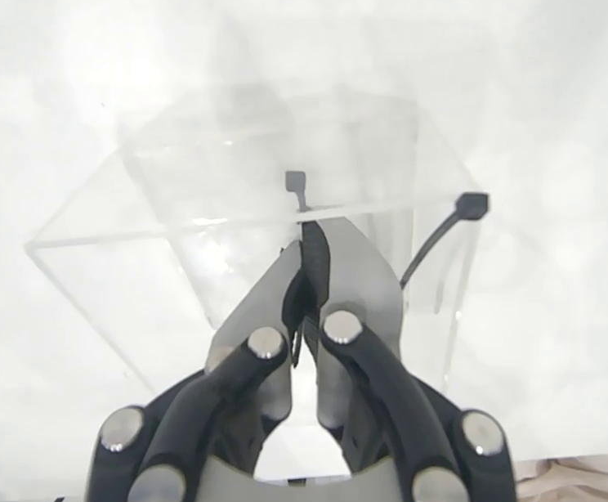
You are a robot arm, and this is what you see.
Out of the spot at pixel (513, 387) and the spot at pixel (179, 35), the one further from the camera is the spot at pixel (513, 387).
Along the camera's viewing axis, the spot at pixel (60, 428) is 24 centimetres out.
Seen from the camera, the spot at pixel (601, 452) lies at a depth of 26 centimetres.
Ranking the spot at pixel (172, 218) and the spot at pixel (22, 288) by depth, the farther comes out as the spot at pixel (22, 288).
